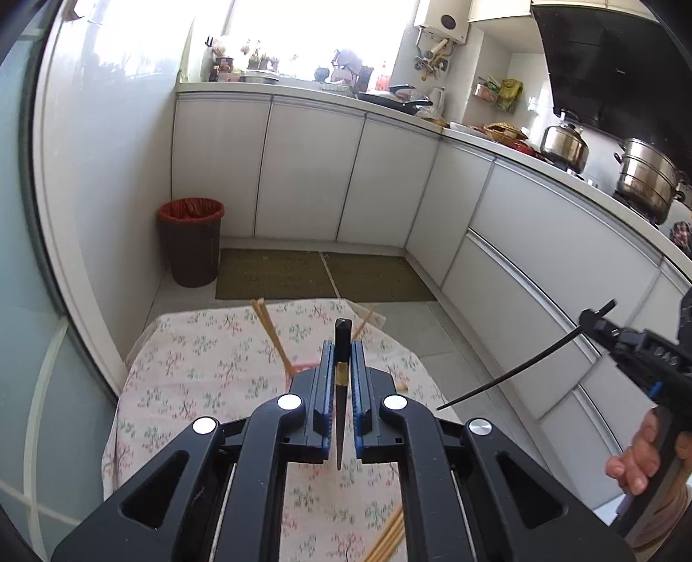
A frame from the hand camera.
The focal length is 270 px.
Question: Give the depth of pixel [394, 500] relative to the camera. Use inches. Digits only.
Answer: 12.2

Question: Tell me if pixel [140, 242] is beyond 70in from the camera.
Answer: no

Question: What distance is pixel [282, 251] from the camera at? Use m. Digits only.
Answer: 1.323

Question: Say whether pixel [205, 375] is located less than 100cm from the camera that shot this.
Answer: yes

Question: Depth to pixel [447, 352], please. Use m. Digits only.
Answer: 0.999

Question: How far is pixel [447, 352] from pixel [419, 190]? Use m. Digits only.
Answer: 0.799

